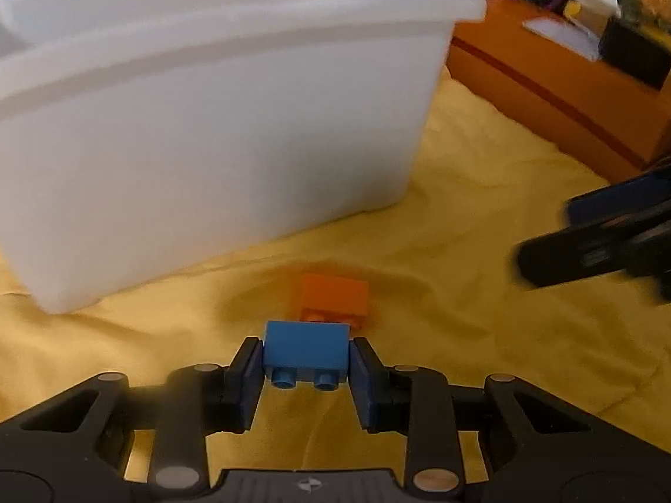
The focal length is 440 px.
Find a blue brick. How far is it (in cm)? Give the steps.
Location: (305, 352)
Edge pixels: (304, 382), (307, 321)
Size in the image = √((307 - 304)² + (382 - 321)²) = 61 px
Actual size ≈ 2.2 cm
Depth = focal length × actual size / size in the image = 440 × 2.2 / 61 = 15.9 cm
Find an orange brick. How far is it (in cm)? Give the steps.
Location: (334, 299)
Edge pixels: (298, 294), (369, 303)
Size in the image = √((369 - 298)² + (303 - 294)²) = 72 px
Actual size ≈ 3.5 cm
Depth = focal length × actual size / size in the image = 440 × 3.5 / 72 = 21.4 cm
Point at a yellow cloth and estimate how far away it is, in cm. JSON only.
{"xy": [12, 319], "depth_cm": 19.7}
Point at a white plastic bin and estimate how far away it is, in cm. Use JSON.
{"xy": [188, 114], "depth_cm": 16.6}
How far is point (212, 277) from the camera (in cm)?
22.8
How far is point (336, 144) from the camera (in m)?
0.22
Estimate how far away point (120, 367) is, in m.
0.19
